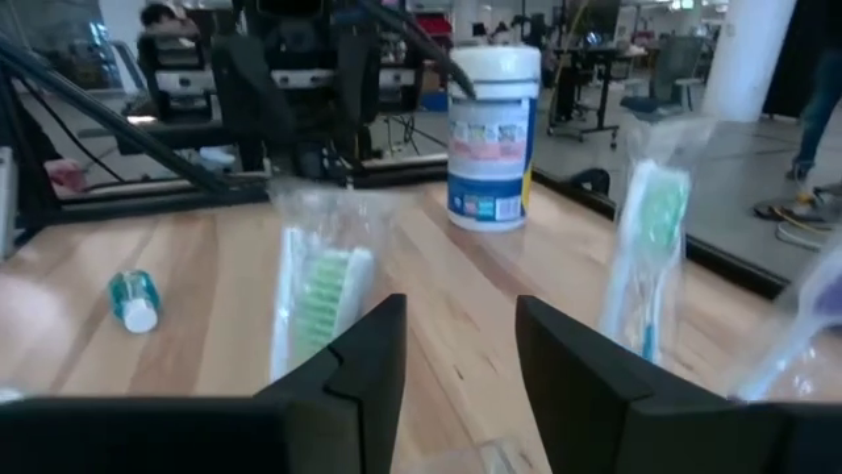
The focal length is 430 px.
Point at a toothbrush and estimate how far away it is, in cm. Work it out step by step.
Location: (659, 186)
Opposite edges: (617, 254), (671, 265)
Size in the image = √((671 - 617)² + (265 - 254)²) = 55 px
Real size ≈ 1.9 cm
Distance = focal length · real size / size in the image = 430 · 1.9 / 55 = 14.9 cm
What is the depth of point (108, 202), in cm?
61.4
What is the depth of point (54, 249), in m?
0.508
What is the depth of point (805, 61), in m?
5.077
